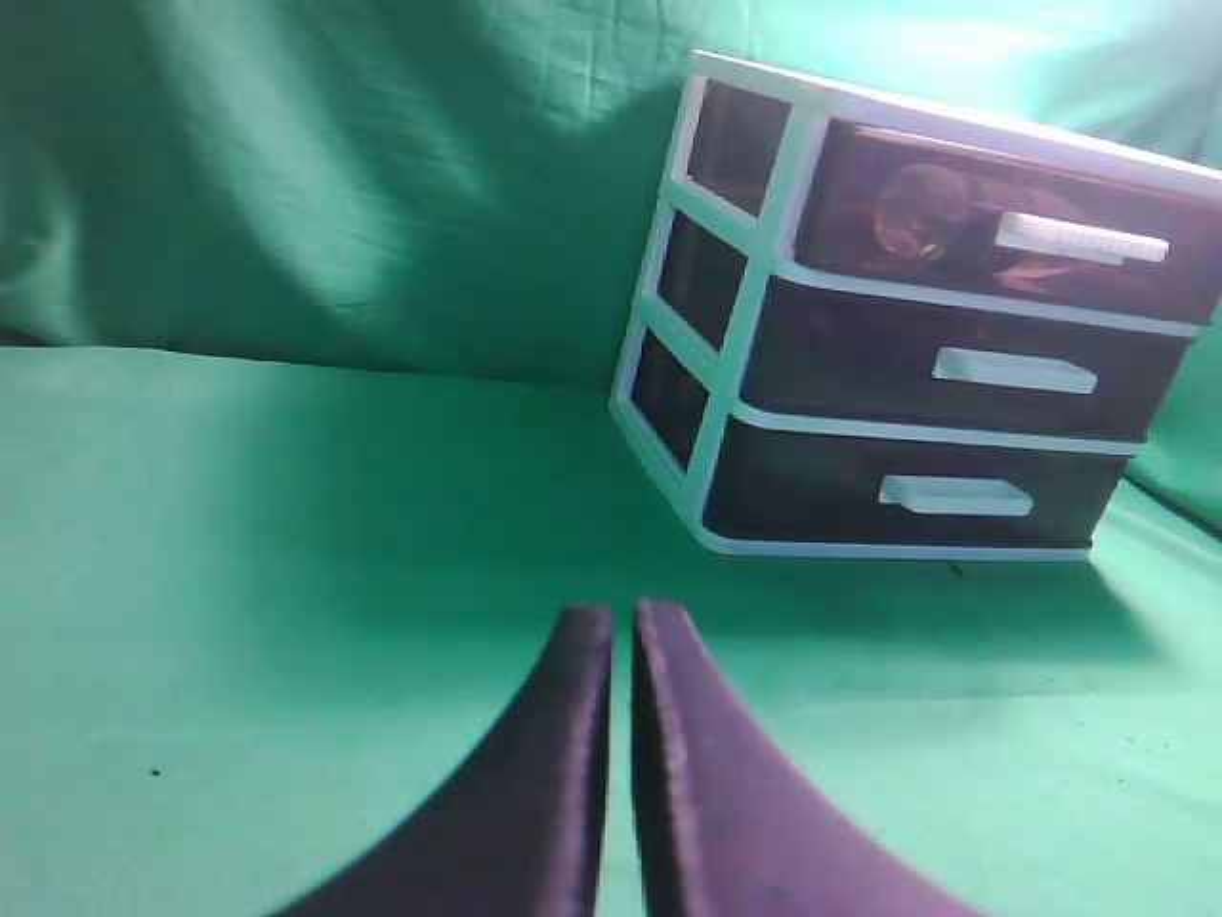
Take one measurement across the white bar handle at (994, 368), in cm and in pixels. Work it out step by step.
Actual size ≈ 10.7 cm
Endpoints: (935, 362), (1097, 380)
Size in the image = √((1097 - 935)² + (380 - 362)²) = 163 px
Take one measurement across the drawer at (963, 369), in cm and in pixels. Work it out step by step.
Actual size ≈ 8.0 cm
Endpoints: (955, 424), (972, 310)
Size in the image = √((972 - 955)² + (424 - 310)²) = 115 px
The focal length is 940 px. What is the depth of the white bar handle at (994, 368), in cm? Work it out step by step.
Distance = focal length · actual size / size in the image = 940 · 10.7 / 163 = 61.7 cm
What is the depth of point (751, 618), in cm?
56.3
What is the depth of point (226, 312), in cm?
70.4
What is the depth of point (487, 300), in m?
0.76
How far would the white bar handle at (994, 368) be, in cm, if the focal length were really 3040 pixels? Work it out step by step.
Distance = focal length · actual size / size in the image = 3040 · 10.7 / 163 = 199.6 cm
